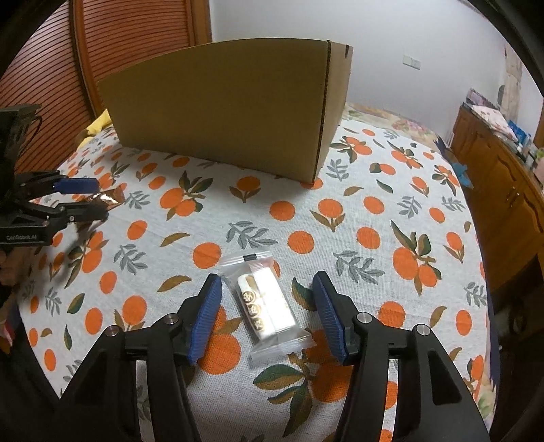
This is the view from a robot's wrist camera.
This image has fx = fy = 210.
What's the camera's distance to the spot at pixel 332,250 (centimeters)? About 13.8 cm.
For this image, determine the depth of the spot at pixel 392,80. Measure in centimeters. That's 128.1 cm.
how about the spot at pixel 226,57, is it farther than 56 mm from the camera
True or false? True.
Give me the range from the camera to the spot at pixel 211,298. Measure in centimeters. Depth: 9.9 cm.
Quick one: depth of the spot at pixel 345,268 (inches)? It's about 5.1 in away.
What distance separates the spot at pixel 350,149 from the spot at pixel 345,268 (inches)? Around 6.2 in, point to point.
